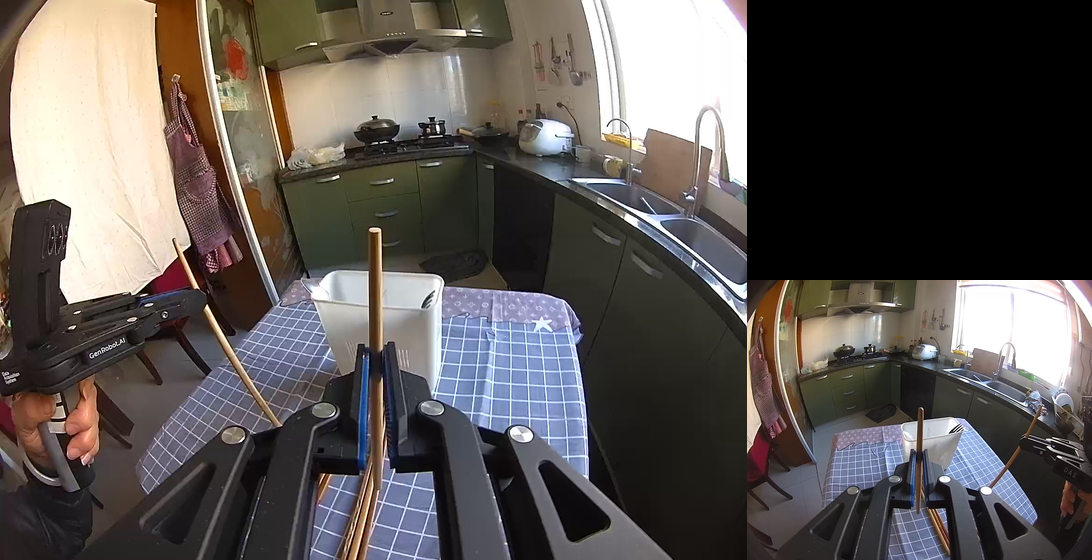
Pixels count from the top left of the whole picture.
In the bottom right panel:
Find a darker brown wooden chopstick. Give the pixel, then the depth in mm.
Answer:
(919,435), 118 mm

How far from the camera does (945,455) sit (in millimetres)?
337

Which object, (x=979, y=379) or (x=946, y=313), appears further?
(x=946, y=313)

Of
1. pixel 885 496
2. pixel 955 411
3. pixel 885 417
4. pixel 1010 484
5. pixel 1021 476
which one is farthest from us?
pixel 885 417

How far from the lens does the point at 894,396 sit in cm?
194.4

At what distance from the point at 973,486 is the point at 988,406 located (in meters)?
0.67

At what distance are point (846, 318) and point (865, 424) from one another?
5.539 ft

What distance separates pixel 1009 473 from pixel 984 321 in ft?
5.25

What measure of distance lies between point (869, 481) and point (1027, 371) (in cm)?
154.4

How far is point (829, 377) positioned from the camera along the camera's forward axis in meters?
1.27

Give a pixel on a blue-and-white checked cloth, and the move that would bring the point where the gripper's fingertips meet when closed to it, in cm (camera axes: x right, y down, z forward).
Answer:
(868, 470), offset (-15.4, 11.5, 23.6)

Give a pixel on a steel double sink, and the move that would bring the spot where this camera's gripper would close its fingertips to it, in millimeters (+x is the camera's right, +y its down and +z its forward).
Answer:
(991, 383), offset (641, -369, 883)

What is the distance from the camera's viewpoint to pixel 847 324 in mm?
1408

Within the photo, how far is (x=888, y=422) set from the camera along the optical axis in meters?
1.79

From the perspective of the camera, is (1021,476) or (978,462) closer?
(978,462)

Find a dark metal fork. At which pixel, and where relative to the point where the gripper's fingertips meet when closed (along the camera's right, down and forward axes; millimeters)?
[955, 428], offset (93, -16, 192)

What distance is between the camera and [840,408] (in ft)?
5.21

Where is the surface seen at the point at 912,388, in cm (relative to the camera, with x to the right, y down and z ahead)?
(-6.5, -37.8, 151.2)

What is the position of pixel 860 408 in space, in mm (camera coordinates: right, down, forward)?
(-834, -184, 1794)

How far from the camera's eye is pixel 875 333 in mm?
1774

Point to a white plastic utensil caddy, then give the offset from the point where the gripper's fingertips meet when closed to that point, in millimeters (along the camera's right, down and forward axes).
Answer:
(932, 439), offset (29, 4, 148)

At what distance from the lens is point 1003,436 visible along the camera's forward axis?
79.4 centimetres
